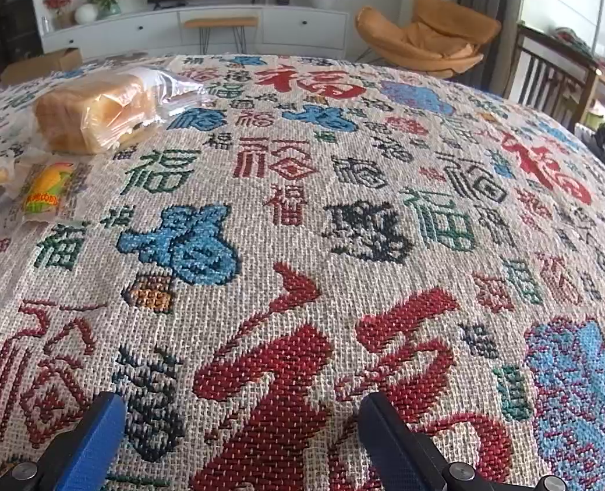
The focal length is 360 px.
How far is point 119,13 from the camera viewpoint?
2.138 metres

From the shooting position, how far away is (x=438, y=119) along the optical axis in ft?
1.097

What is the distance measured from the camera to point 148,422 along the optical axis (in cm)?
10.0

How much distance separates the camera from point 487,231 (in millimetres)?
201

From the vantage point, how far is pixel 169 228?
0.559ft

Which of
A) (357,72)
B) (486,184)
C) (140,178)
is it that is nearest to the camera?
(140,178)

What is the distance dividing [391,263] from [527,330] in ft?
0.260

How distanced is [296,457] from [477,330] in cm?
9.9

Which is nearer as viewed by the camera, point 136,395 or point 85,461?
point 85,461

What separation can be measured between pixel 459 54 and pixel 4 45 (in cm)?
336.2

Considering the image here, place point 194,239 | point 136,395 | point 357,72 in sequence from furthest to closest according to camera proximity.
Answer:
point 357,72 → point 194,239 → point 136,395

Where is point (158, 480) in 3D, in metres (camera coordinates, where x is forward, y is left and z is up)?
(0.085, 0.042, -0.071)

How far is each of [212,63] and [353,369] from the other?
41.8cm

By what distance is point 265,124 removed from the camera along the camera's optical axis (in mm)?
270

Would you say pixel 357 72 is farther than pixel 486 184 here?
Yes

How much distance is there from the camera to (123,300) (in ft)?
0.439

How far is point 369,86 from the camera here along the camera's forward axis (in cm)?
38.1

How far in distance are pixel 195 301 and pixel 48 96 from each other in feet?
0.677

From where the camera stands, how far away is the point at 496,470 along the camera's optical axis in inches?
3.96

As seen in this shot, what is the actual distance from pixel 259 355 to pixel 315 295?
3.8cm

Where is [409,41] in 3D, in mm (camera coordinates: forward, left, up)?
(1817, -674, 1211)

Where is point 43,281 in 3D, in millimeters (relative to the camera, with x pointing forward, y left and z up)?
(137, 121, -13)

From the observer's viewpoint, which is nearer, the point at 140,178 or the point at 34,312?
the point at 34,312
